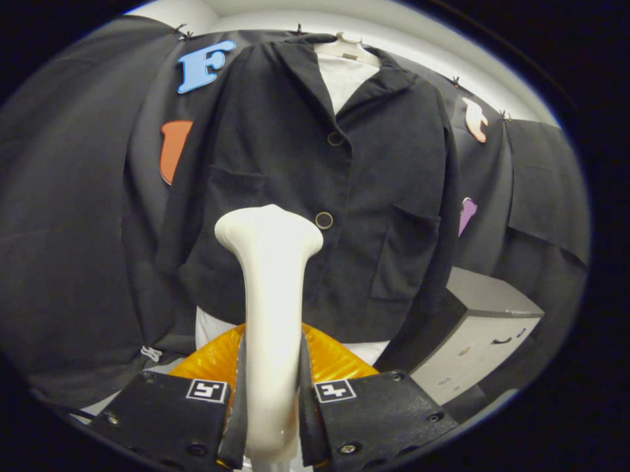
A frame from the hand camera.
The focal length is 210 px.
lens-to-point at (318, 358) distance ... 9.4 cm
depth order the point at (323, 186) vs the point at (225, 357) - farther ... the point at (323, 186)
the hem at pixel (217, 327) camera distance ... 27.2 cm
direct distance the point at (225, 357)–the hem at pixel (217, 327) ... 22.9 cm
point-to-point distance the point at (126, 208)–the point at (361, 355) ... 88.1 cm
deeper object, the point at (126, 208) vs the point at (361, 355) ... the point at (126, 208)
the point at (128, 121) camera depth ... 40.1 cm
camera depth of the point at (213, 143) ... 25.8 cm
